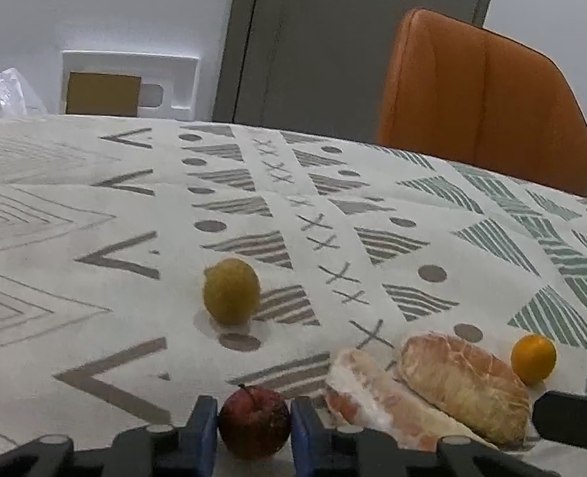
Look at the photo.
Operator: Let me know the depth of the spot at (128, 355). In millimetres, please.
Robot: The camera is separated from the spot at (128, 355) by 178 millimetres.
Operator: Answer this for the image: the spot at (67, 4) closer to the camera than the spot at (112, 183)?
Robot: no
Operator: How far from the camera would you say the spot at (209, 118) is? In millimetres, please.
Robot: The spot at (209, 118) is at a depth of 1621 millimetres.
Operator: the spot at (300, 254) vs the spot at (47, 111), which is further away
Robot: When the spot at (300, 254) and the spot at (47, 111) are compared by camera distance, the farther is the spot at (47, 111).
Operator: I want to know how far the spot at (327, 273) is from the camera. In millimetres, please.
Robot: By my estimate, the spot at (327, 273) is 261 millimetres from the camera.
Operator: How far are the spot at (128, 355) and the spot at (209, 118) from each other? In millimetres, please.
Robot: Going straight from the spot at (128, 355) to the spot at (209, 118) covers 1530 millimetres.
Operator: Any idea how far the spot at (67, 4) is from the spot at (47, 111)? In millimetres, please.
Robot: The 3D distance between the spot at (67, 4) and the spot at (47, 111) comes to 382 millimetres.
